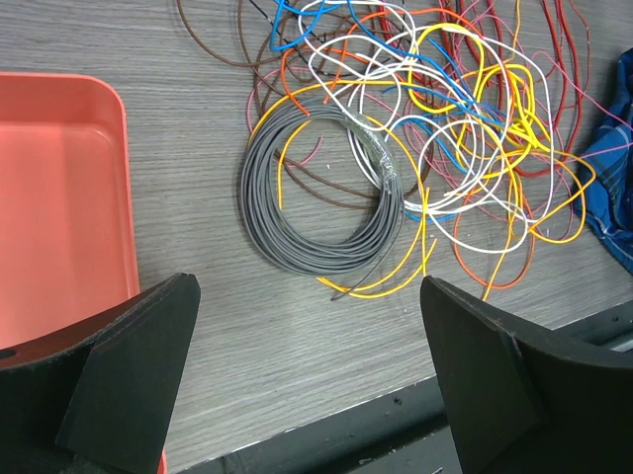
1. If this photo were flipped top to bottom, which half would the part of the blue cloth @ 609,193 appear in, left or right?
Right
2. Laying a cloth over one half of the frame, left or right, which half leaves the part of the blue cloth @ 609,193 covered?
Right
